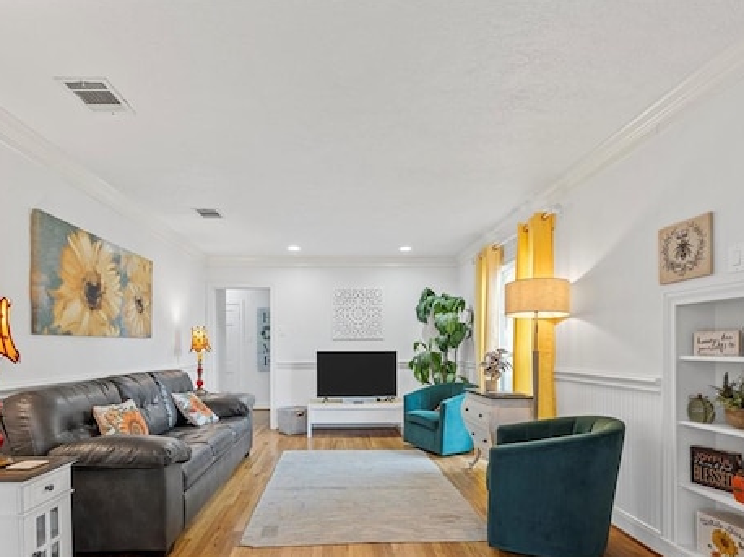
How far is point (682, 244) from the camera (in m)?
2.688
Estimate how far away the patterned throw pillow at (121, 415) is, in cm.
356.0
